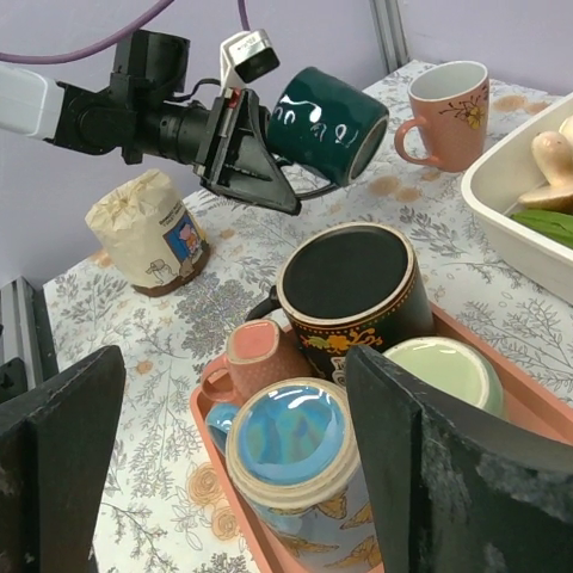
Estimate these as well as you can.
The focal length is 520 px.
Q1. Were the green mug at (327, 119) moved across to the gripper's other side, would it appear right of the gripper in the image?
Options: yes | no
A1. no

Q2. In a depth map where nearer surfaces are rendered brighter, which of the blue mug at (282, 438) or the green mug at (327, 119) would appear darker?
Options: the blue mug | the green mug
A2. the green mug

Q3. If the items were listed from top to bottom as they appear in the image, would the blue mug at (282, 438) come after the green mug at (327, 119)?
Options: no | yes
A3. yes

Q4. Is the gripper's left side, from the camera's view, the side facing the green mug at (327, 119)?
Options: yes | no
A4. no

